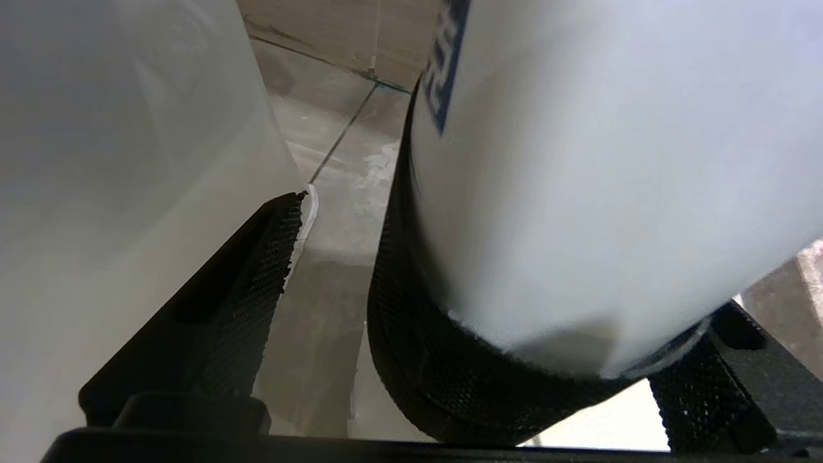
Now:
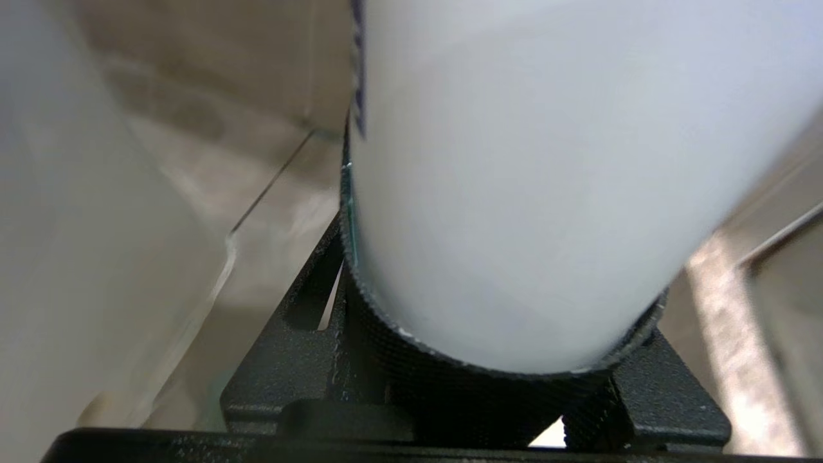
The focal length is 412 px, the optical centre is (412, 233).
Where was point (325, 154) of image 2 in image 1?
[391, 107]
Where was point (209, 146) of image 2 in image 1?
[280, 97]
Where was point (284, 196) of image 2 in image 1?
[357, 146]
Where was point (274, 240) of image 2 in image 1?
[352, 188]
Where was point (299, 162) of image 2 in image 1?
[367, 114]
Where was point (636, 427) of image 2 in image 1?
on the gripper
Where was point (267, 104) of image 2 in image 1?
[334, 54]
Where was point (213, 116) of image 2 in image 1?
[281, 68]
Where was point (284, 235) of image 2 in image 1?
[361, 183]
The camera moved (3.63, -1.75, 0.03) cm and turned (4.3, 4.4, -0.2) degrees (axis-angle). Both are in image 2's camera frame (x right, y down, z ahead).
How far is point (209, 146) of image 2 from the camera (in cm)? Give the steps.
In image 1: (280, 97)
Lens distortion: small
With the camera's turn undone = (280, 97) rotated by (-4.3, -4.4, 0.2) degrees = (248, 127)
Shift in x = 248 - 209 = 39 px
Pixels from centre = 248 - 412 = -164 px
Depth = (focal length * move right - pixels from centre * move ahead) / shift = (412 * 3.63 - (-164) * 0.03) / 39 = (1495.56 - (-4.92)) / 39 = 1500.48 / 39 = 38.5 cm
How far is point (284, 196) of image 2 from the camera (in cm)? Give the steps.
In image 1: (357, 146)
Lens distortion: small
With the camera's turn undone = (357, 146) rotated by (-4.3, -4.4, 0.2) degrees = (326, 177)
Shift in x = 326 - 284 = 42 px
Pixels from centre = 326 - 412 = -86 px
Depth = (focal length * move right - pixels from centre * move ahead) / shift = (412 * 3.63 - (-86) * 0.03) / 42 = (1495.56 - (-2.58)) / 42 = 1498.14 / 42 = 35.7 cm
